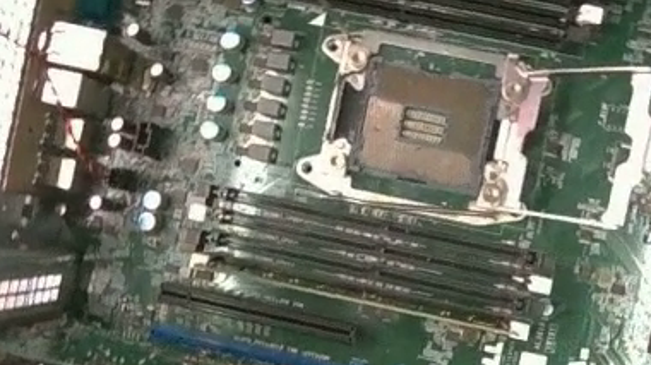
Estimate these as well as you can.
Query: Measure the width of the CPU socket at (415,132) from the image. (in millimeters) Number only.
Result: 85
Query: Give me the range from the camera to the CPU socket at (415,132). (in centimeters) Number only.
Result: 29.9
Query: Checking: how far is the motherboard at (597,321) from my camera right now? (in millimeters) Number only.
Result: 295
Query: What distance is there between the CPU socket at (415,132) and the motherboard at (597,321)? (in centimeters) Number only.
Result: 11.5
